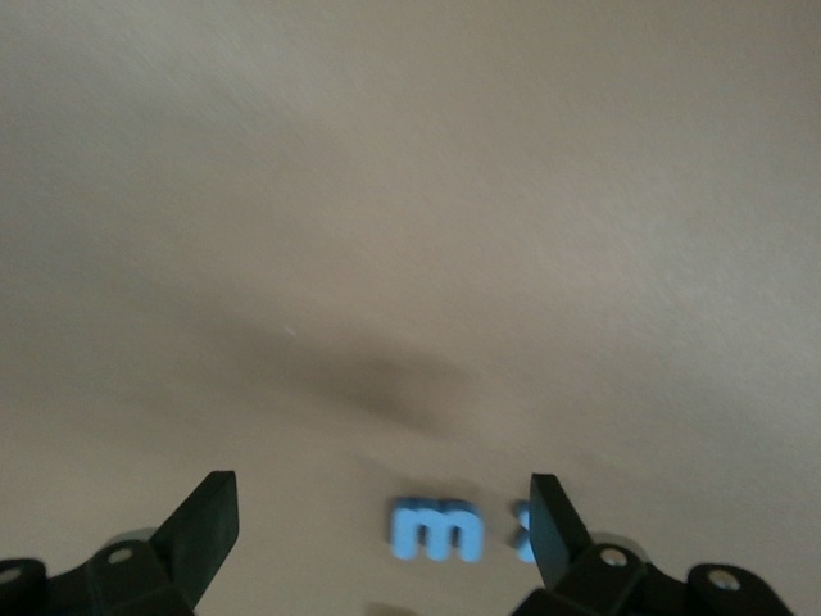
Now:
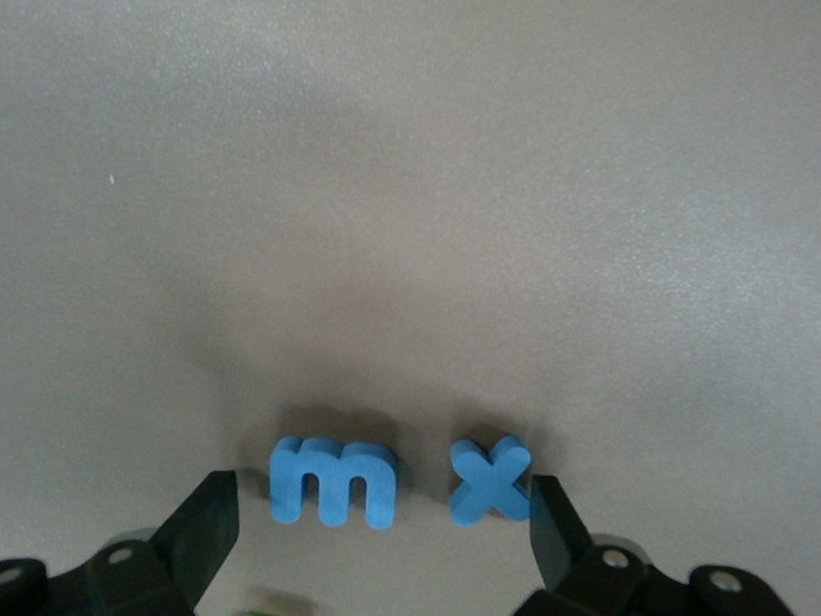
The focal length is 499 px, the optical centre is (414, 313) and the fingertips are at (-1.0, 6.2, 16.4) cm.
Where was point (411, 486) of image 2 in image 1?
[492, 531]
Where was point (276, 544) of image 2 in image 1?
[395, 574]
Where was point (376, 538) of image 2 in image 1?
[466, 568]
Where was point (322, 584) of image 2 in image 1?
[426, 602]
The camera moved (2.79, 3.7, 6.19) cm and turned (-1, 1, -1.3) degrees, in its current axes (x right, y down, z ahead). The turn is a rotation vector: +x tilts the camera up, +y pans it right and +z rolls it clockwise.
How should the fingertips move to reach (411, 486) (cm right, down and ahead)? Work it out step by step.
In image 1: (492, 531)
Lens distortion: small
With the camera's turn undone = (492, 531) rotated by (1, -1, 1.3) degrees = (478, 522)
Shift in x = 478 - 411 = 67 px
Pixels from centre = 478 - 414 = 64 px
Depth = (focal length × move right - pixels from centre × move ahead) / shift = (499 × 2.79 - 64 × 6.19) / 67 = (1392.21 - 396.16) / 67 = 996.05 / 67 = 14.9 cm
Right of the camera = (x - centre x) × depth / focal length = (411 - 414) × 14.9 / 499 = -0.1 cm
Down from the camera = (y - centre y) × depth / focal length = (486 - 313) × 14.9 / 499 = 5.2 cm
Offset = (right, down, depth) - fingertips = (-0.1, 5.2, 14.9) - (-1.0, 6.2, 16.4) = (0.9, -1.0, -1.5) cm
Between the fingers? maybe
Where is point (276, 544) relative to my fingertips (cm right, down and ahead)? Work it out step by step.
In image 1: (395, 574)
Lens distortion: small
With the camera's turn undone = (395, 574) rotated by (1, -1, 1.3) degrees = (381, 563)
Shift in x = 381 - 276 = 105 px
Pixels from centre = 381 - 414 = -33 px
Depth = (focal length × move right - pixels from centre × move ahead) / shift = (499 × 2.79 - (-33) × 6.19) / 105 = (1392.21 - (-204.27)) / 105 = 1596.48 / 105 = 15.2 cm
Right of the camera = (x - centre x) × depth / focal length = (276 - 414) × 15.2 / 499 = -4.2 cm
Down from the camera = (y - centre y) × depth / focal length = (544 - 313) × 15.2 / 499 = 7.0 cm
Offset = (right, down, depth) - fingertips = (-4.2, 7.0, 15.2) - (-1.0, 6.2, 16.4) = (-3.2, 0.8, -1.2) cm
Between the fingers? maybe
